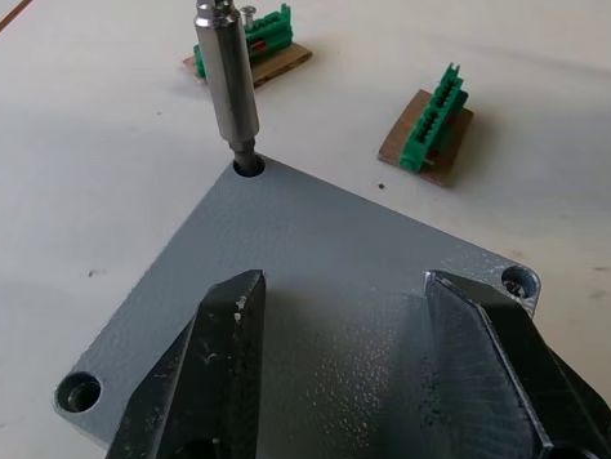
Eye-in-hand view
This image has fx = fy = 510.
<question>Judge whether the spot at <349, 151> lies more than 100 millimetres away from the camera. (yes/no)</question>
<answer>Yes</answer>
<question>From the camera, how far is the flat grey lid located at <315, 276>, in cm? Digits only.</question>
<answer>10.2</answer>
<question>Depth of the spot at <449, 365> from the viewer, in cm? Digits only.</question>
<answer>8.4</answer>
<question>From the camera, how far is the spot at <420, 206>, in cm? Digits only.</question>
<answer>19.1</answer>
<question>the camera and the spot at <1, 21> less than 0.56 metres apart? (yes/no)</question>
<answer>Yes</answer>
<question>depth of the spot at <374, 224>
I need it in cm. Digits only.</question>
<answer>10.9</answer>
